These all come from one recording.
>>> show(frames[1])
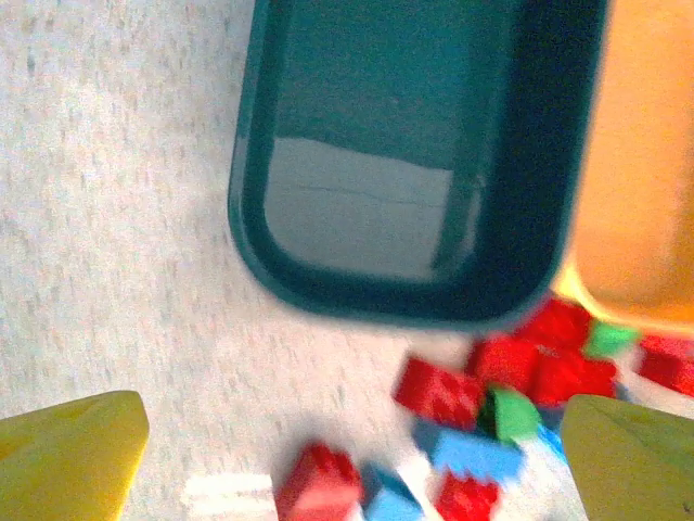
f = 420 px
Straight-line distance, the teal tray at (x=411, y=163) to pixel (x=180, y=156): 13.0 centimeters.
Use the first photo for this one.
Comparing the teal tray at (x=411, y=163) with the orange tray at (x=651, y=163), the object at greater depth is the orange tray.
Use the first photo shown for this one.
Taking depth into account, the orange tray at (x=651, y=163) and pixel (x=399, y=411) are 25.1 centimeters apart.
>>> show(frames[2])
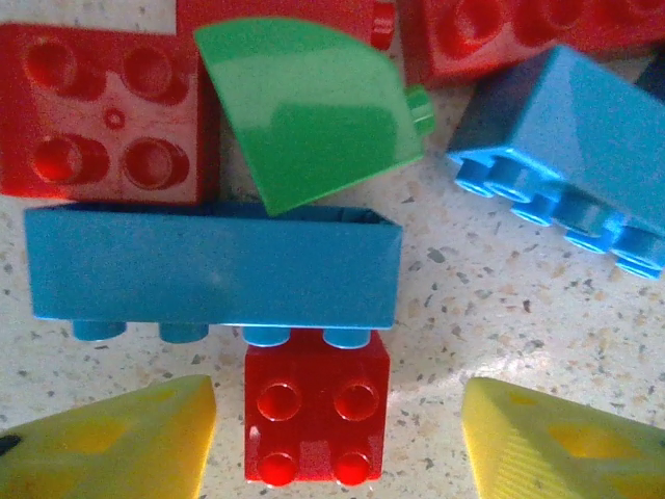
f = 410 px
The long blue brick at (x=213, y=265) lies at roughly 6.9 centimeters from the camera.
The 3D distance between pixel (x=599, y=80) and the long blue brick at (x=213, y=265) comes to 7.2 centimeters.
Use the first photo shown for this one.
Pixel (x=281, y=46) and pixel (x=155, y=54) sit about 6.4 centimeters from each other.
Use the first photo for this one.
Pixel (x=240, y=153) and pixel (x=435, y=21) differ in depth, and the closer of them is pixel (x=240, y=153).
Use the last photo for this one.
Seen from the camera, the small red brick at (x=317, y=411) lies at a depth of 8.6 centimeters.
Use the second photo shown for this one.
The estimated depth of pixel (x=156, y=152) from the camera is 7.5 centimeters.
